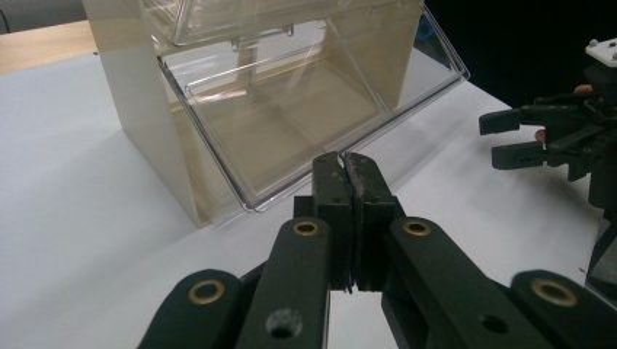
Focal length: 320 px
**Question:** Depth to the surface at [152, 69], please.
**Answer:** Somewhere near 0.166 m.

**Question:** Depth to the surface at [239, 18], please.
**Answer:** Somewhere near 0.178 m.

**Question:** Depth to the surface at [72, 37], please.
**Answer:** Somewhere near 0.376 m.

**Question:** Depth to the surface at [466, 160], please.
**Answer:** Somewhere near 0.362 m.

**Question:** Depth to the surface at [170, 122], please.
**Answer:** Somewhere near 0.181 m.

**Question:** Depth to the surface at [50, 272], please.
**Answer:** Somewhere near 0.199 m.

